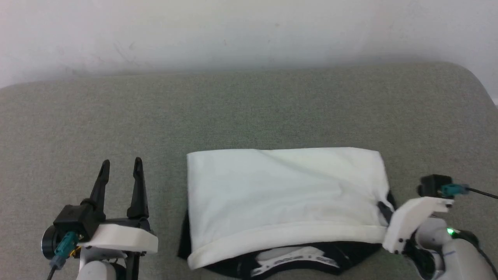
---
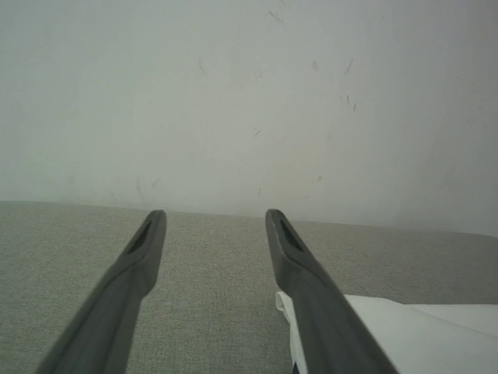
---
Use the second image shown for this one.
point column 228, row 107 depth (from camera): 48 cm
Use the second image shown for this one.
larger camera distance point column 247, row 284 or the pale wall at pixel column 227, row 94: the pale wall at pixel column 227, row 94
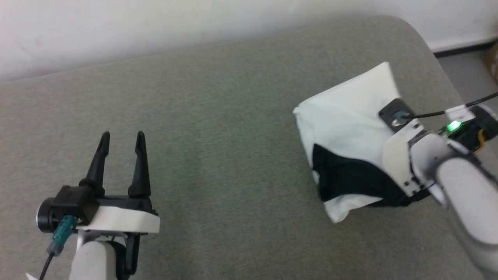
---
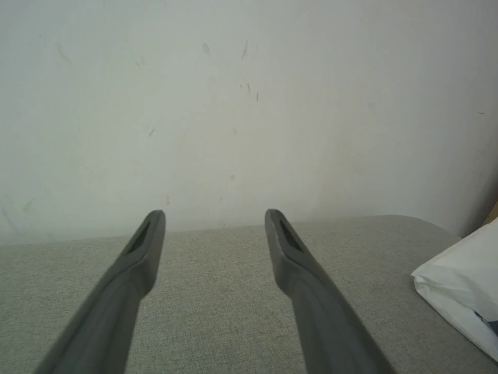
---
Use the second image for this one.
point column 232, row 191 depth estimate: 56 cm
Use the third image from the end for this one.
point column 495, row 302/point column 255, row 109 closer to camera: point column 495, row 302
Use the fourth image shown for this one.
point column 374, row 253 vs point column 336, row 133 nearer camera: point column 374, row 253
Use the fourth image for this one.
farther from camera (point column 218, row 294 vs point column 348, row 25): point column 348, row 25
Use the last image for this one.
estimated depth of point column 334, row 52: 47 cm
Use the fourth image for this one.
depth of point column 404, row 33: 51 cm
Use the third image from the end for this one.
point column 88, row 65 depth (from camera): 42 cm
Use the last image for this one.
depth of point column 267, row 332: 23 cm
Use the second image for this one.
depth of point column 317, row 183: 58 cm
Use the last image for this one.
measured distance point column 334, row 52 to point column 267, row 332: 46 cm
